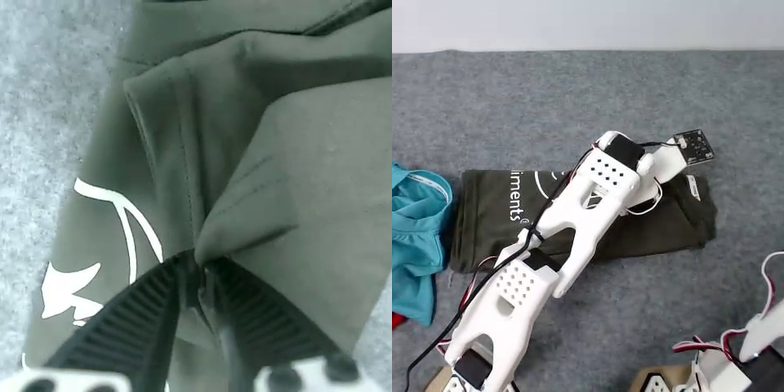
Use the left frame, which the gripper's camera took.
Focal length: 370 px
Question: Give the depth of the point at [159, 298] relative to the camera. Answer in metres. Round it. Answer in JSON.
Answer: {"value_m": 0.10}

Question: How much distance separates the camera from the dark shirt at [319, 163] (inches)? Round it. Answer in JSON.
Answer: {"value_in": 5}

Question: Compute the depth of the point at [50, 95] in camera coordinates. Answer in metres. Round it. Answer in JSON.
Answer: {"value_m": 0.15}

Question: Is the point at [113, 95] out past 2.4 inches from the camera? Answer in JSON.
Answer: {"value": true}

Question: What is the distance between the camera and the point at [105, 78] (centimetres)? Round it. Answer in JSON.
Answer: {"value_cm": 15}

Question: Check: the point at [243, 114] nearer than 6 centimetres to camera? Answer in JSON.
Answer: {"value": false}

